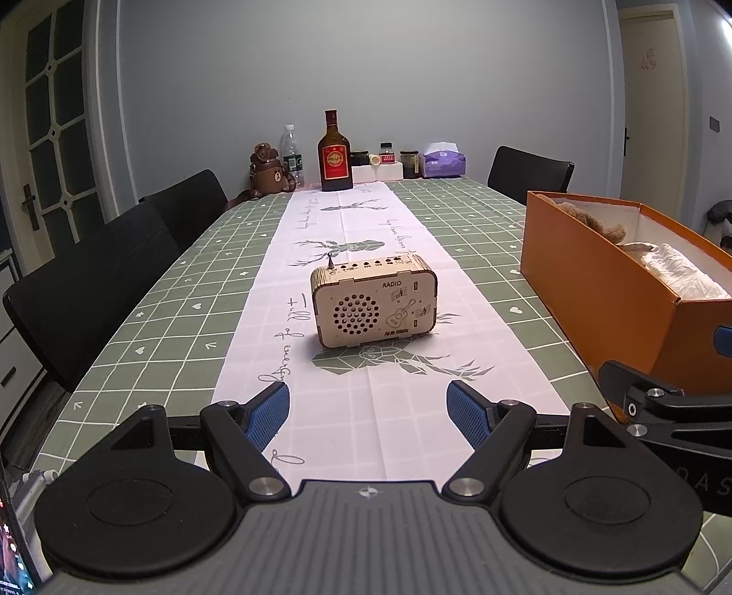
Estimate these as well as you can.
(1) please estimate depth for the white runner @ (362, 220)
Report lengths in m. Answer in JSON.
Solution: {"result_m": 0.694}
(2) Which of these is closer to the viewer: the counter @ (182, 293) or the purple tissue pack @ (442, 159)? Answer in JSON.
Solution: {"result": "counter"}
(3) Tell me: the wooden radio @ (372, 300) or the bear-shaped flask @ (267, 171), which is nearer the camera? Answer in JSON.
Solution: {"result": "wooden radio"}
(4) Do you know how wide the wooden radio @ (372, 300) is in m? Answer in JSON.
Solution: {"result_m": 0.078}
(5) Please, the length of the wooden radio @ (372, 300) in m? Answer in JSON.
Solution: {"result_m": 0.114}
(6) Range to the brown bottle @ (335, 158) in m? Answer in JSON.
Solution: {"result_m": 0.945}
